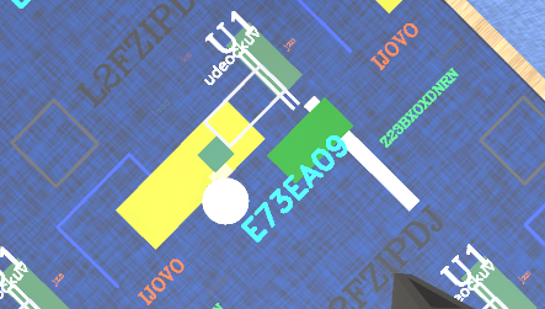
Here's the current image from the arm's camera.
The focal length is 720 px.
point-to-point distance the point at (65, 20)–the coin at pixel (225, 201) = 0.133 meters
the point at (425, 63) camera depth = 0.407 meters
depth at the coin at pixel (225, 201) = 0.400 meters
